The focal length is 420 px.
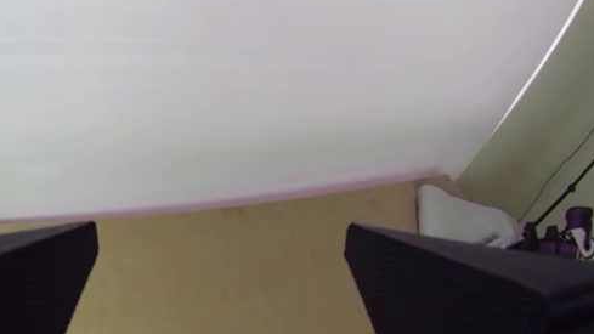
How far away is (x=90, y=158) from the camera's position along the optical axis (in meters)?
0.484

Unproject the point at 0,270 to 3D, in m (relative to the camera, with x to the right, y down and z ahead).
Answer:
(-0.049, 0.019, 0.057)

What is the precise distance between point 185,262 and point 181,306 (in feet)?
0.235

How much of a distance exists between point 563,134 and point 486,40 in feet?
3.780

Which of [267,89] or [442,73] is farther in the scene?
[442,73]

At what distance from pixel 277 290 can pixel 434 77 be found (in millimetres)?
468

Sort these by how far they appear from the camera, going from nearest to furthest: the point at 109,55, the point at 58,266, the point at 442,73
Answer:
the point at 58,266 < the point at 109,55 < the point at 442,73

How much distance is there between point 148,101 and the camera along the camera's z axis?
1.532ft

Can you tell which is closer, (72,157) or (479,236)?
(72,157)

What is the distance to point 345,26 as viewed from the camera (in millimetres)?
535

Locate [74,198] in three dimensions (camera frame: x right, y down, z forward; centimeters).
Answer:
(-30.3, 4.9, 52.2)

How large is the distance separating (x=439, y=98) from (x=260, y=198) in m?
0.411

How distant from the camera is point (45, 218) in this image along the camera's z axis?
0.517 meters

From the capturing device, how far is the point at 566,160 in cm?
155.7

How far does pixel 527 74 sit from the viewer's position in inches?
39.50

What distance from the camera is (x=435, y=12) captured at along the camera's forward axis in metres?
0.610

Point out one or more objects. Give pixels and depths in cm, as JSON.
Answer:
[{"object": "t-shirt", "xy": [462, 218], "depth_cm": 88.8}]

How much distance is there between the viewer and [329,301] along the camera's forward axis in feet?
2.100
